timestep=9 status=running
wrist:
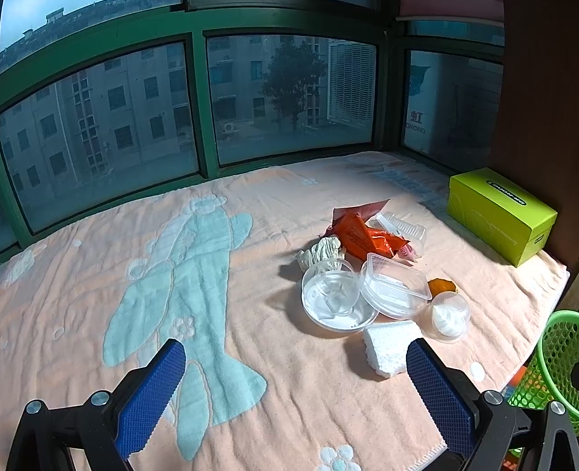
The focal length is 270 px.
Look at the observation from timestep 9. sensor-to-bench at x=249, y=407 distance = 22.0 centimeters
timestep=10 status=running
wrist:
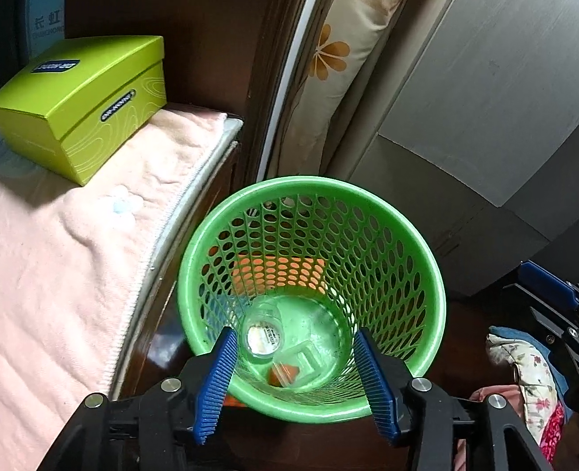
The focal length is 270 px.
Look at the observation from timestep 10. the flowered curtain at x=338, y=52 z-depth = 45.4 centimeters
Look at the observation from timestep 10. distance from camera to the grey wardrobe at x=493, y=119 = 38.1 centimeters
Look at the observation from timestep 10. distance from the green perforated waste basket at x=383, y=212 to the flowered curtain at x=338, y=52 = 36.9 centimeters
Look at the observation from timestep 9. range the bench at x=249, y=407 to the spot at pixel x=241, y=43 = 77.2 centimeters
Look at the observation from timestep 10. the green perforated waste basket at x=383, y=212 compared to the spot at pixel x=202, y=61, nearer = the spot at pixel x=202, y=61
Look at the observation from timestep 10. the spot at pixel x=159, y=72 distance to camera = 22.2 centimeters
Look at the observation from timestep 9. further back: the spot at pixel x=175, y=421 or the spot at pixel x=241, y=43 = the spot at pixel x=241, y=43
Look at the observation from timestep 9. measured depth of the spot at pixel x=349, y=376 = 24.3 centimeters
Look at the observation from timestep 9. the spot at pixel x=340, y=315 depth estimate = 30.6 centimeters
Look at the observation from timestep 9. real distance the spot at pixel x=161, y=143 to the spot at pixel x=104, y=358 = 55.9 centimeters
